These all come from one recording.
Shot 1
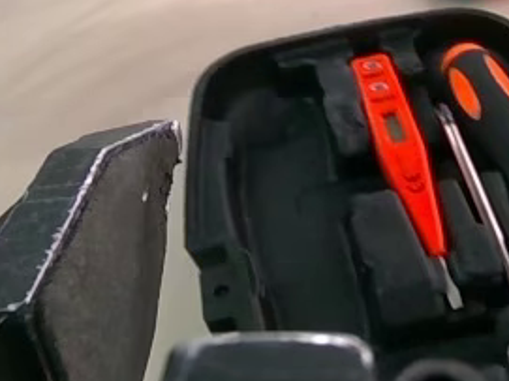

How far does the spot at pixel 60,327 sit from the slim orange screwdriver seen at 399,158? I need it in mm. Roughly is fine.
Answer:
207 millimeters
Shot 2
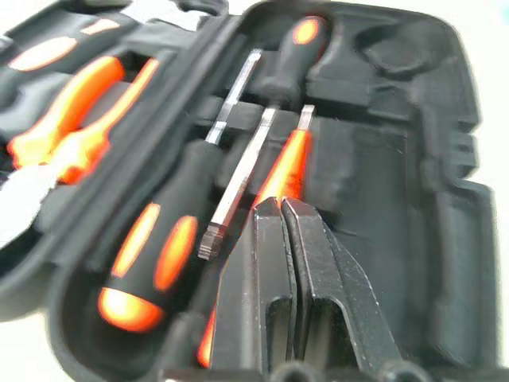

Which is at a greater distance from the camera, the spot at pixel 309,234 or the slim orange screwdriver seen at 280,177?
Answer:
My answer is the slim orange screwdriver seen at 280,177.
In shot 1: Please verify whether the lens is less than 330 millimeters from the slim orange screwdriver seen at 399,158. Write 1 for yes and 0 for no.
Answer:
1
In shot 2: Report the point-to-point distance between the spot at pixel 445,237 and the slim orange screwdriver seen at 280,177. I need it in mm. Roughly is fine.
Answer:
Roughly 66 millimeters in a straight line.
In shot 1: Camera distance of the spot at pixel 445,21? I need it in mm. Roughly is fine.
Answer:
Approximately 305 millimeters.
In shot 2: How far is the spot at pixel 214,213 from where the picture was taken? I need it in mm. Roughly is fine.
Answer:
Its depth is about 130 millimeters.
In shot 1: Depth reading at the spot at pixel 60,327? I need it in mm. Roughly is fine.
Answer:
Approximately 65 millimeters.
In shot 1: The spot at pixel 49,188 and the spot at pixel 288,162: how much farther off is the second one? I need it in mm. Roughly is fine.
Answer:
215 millimeters, approximately.
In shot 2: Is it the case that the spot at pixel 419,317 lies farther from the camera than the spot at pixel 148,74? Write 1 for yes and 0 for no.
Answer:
0
